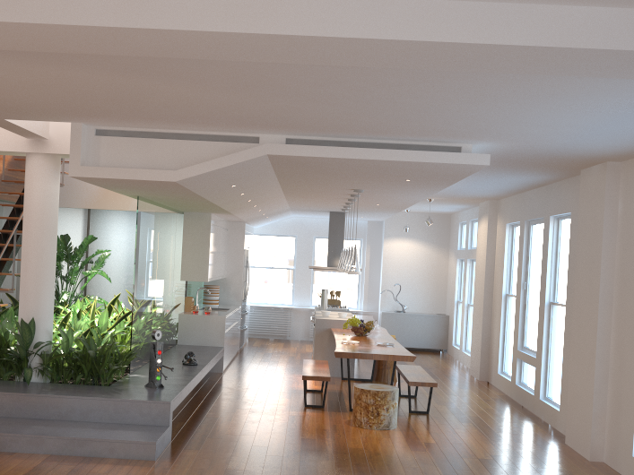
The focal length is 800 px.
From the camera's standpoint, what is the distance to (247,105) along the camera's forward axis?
5.38 metres

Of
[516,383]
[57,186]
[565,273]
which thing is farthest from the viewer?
[516,383]

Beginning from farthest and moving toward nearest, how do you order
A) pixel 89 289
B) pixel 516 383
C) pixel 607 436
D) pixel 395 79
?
pixel 89 289, pixel 516 383, pixel 607 436, pixel 395 79

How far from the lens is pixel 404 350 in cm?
903

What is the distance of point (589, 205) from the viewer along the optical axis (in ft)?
25.0

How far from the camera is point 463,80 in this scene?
437cm

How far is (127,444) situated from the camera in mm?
6322

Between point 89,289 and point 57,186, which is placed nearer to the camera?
point 57,186

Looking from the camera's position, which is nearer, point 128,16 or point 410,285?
point 128,16

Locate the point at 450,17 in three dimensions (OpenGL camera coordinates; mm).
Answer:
(552, 910, -3353)

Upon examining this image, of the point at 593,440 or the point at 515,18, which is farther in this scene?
the point at 593,440

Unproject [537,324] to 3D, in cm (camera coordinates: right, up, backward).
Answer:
(270, -107, -979)

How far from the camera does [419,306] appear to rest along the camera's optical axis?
52.0 feet

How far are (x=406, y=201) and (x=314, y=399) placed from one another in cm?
294

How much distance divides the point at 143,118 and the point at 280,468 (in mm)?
2967

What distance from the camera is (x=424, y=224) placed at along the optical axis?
52.1ft

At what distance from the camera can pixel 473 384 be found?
11534 millimetres

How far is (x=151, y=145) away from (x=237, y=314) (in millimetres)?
6750

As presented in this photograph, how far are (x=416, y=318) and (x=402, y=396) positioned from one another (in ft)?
17.8

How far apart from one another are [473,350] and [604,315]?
5358mm

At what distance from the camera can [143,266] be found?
28.8 feet

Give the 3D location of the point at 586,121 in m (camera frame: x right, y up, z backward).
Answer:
(1.79, 0.77, -5.39)

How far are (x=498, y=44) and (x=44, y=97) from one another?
3339mm
